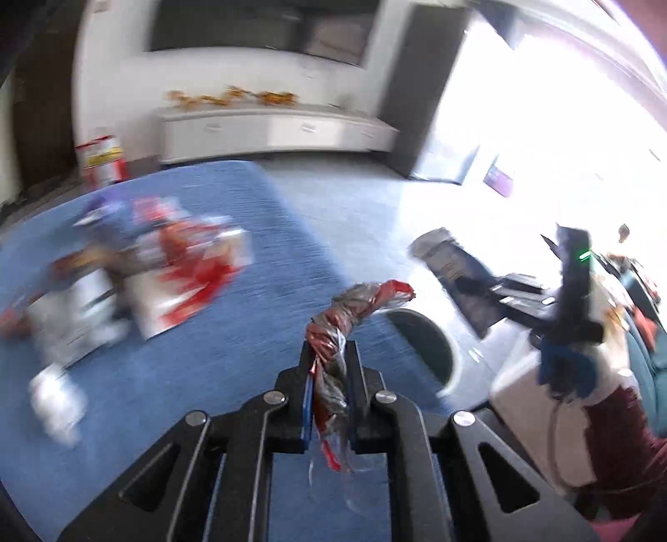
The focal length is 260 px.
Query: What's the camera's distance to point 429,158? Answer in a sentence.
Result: It's roughly 190.7 centimetres from the lens.
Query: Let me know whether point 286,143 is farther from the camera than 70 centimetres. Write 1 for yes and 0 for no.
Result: 1
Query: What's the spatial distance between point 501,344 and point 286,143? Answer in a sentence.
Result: It's about 170.2 centimetres.
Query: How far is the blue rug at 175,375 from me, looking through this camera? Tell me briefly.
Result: About 18.2 centimetres from the camera.
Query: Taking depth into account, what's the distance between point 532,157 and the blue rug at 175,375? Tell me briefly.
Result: Around 427.0 centimetres.
